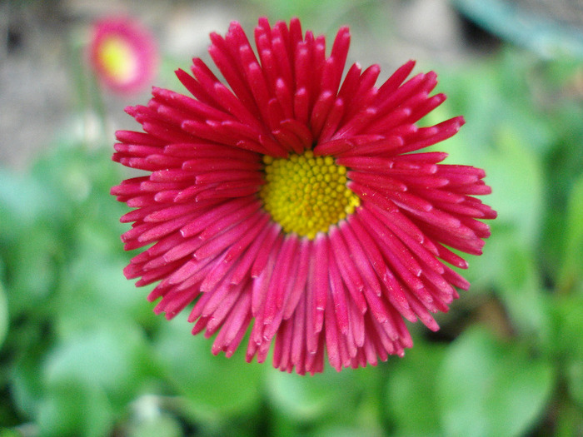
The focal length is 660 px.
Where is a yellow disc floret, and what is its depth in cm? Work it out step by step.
Pixel: (306, 193)
Edge pixels: (266, 181), (355, 207)
Apparent size = √((355 - 266)² + (207 - 181)²) = 93 px
Actual size ≈ 1.0 cm
Distance from the camera = focal length × actual size / apparent size = 660 × 1.0 / 93 = 7.1 cm
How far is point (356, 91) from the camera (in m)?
0.060
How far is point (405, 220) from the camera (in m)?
0.061
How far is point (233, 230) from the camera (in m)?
0.069
